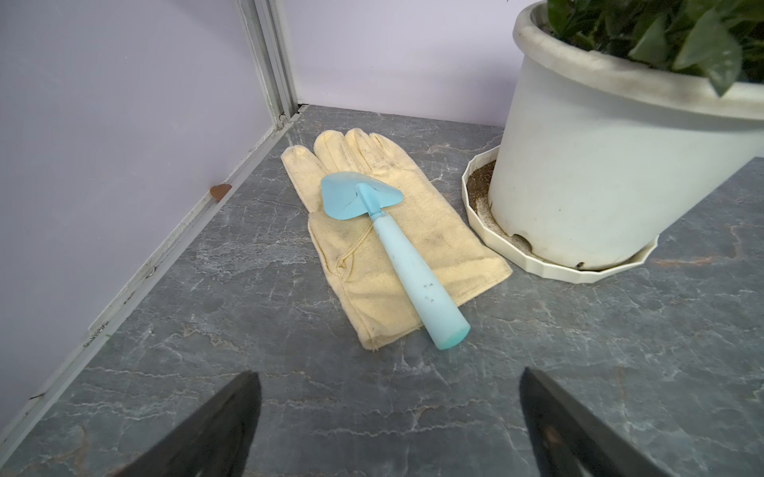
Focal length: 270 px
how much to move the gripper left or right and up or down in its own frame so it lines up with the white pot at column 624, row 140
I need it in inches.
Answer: 4.9 in right / 2.6 in up
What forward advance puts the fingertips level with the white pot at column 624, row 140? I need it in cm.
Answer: 8.4 cm
